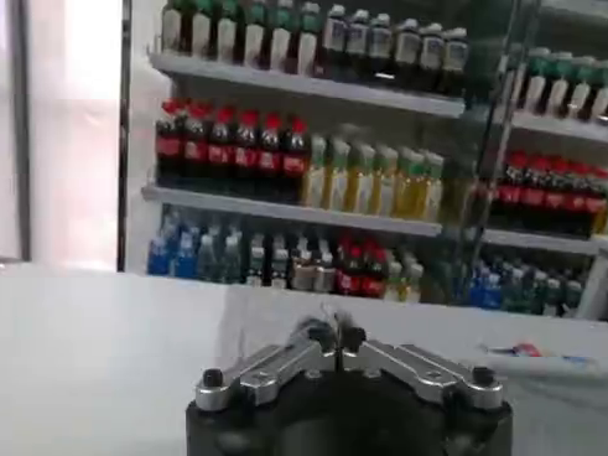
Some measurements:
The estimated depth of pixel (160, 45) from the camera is 1120 mm.
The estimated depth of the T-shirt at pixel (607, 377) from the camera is 380 mm.
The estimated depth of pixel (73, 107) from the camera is 1679 mm.
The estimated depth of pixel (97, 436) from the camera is 238 mm.
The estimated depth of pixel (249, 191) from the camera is 1194 mm.
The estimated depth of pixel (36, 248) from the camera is 1817 mm.
